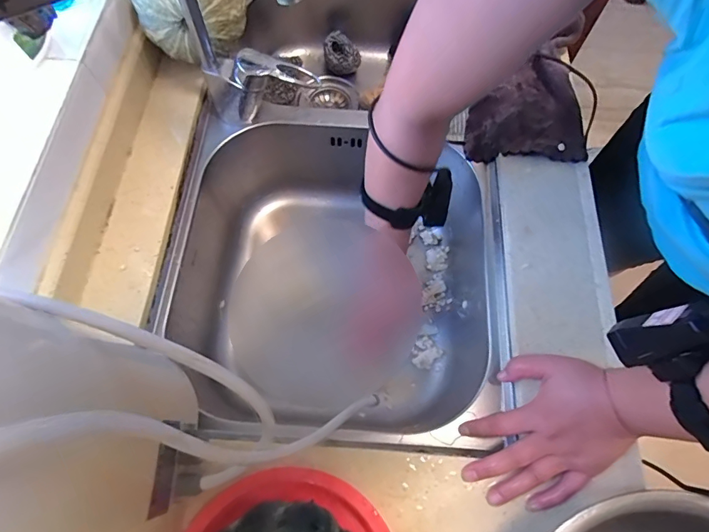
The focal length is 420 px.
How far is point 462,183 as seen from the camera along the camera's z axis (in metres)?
0.59

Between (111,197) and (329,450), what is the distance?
0.40m

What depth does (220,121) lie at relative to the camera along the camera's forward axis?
58.6 centimetres

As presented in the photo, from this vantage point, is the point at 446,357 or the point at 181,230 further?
the point at 446,357

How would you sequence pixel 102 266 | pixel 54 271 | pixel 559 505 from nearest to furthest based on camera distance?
1. pixel 559 505
2. pixel 54 271
3. pixel 102 266

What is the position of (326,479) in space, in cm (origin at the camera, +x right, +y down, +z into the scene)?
(-2.5, 19.3, 37.6)

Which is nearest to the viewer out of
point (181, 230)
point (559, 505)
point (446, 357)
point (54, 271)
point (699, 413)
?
point (699, 413)

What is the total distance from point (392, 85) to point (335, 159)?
26.7cm

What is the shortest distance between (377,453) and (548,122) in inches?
17.77

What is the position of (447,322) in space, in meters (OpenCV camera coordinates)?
(0.142, 0.086, 0.635)

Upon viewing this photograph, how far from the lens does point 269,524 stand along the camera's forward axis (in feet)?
0.92

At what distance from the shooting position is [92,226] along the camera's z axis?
0.49m

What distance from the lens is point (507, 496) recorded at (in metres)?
0.38

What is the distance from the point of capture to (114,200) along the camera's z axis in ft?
1.68

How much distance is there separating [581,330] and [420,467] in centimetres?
22.6

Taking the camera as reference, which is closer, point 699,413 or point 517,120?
point 699,413

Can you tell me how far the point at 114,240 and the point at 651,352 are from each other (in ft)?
1.77

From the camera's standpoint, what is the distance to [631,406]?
0.36 m

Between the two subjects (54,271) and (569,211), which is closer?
(54,271)

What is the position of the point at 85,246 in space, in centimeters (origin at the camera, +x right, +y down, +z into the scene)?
(-30.9, -2.2, 47.7)

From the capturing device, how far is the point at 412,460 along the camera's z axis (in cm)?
40.6

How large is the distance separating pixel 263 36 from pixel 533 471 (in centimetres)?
74.4

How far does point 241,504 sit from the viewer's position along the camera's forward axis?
368 millimetres
